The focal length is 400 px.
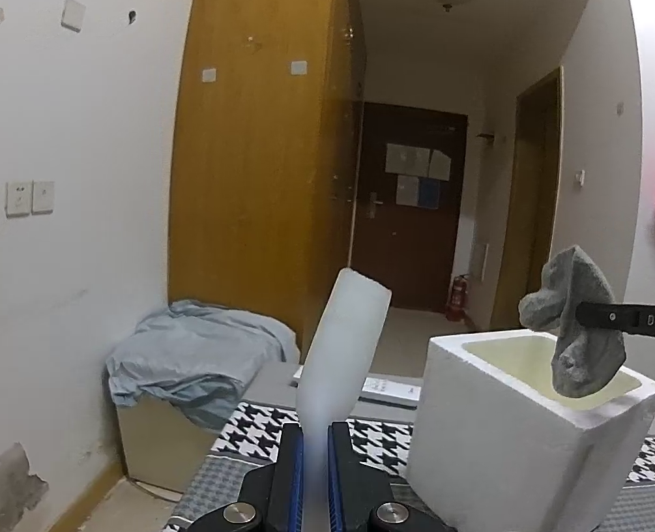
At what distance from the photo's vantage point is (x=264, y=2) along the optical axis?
1388 mm

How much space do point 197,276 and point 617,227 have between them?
5.861 ft

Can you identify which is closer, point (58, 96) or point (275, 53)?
point (58, 96)

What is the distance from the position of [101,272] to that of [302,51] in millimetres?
1087

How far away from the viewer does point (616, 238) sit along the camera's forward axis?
1382 mm

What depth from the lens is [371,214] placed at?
4025 millimetres

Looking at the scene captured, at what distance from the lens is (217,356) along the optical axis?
121.2 centimetres

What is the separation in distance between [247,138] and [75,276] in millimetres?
815

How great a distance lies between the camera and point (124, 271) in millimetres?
1278

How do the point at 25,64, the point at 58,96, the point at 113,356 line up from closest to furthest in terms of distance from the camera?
the point at 25,64 < the point at 58,96 < the point at 113,356

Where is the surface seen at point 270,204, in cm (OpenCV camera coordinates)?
(-21.3, -23.8, 151.5)

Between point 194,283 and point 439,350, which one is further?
point 194,283

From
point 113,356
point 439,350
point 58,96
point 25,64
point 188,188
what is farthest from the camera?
point 188,188

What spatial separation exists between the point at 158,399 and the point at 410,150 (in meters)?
3.472

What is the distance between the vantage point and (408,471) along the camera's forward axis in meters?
0.370

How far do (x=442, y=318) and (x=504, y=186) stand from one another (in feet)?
4.990

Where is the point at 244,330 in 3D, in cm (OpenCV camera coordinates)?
(-30.2, 23.1, 142.9)

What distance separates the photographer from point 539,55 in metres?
2.219

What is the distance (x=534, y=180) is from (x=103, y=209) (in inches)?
108.08

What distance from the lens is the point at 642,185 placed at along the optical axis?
3.965ft

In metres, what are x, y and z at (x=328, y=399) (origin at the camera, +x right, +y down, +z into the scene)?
(0.000, 0.041, 0.119)

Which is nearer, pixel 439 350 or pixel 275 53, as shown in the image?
pixel 439 350

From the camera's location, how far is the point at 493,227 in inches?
126.65
